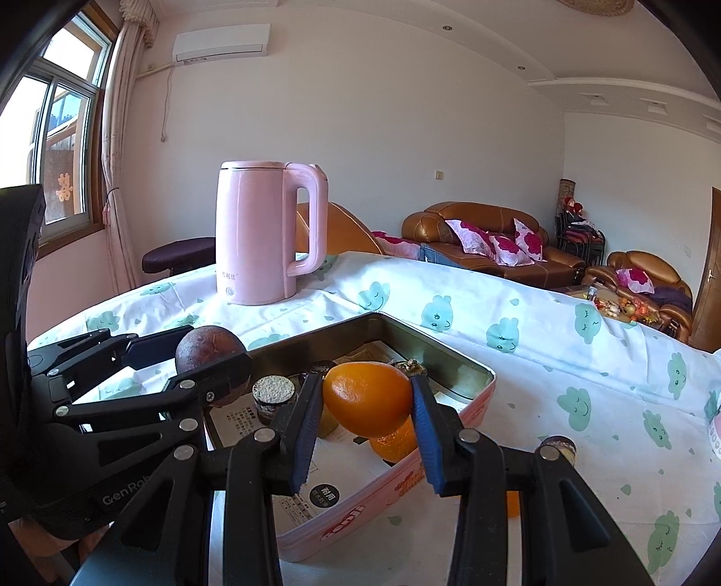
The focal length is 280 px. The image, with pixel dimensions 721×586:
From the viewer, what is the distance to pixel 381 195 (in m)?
2.313

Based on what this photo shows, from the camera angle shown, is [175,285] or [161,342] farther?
[175,285]

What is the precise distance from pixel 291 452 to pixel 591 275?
3450 mm

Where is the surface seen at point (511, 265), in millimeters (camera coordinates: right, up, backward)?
(1262, 386, -2102)

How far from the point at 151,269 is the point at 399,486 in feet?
6.025

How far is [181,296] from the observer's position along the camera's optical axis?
1.255 ft

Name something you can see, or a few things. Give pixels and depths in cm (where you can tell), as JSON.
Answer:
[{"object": "orange", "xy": [513, 503]}, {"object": "passion fruit", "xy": [210, 345], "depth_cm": 13.6}]

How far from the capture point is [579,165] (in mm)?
2774

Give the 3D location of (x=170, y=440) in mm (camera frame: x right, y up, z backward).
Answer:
(-61, -41, -64)

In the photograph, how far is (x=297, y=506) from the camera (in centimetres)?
13.7

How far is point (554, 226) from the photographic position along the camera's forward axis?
3.236m

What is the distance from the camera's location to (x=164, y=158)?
1.485 meters

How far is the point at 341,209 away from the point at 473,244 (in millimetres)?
1229

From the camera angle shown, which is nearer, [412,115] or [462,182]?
[412,115]

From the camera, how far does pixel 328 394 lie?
0.110m

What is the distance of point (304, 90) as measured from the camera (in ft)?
5.526

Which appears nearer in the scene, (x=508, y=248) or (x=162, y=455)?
(x=162, y=455)

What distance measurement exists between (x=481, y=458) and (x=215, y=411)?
0.698 feet
